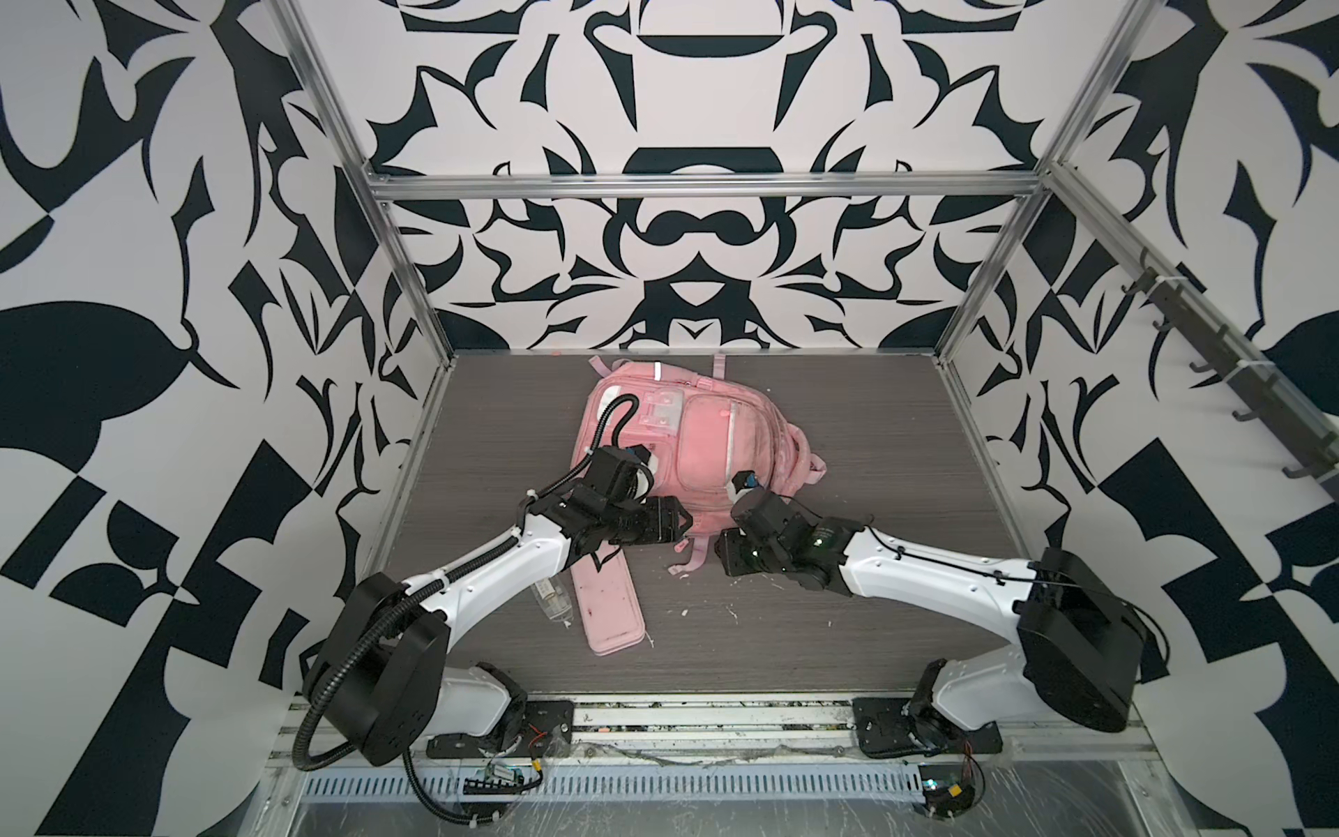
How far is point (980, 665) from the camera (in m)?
0.588
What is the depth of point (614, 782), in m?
0.716
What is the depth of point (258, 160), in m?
0.722
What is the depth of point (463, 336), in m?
1.251
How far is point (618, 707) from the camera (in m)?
0.785
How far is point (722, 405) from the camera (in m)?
1.065
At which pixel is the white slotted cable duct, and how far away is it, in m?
(816, 782), 0.718 m
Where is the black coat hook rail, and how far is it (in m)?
(1264, 397), 0.560 m
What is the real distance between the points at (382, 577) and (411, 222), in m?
0.810
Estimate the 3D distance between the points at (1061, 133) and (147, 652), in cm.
143.7
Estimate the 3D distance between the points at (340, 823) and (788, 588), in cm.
70.0
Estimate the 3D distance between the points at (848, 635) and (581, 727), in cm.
43.4
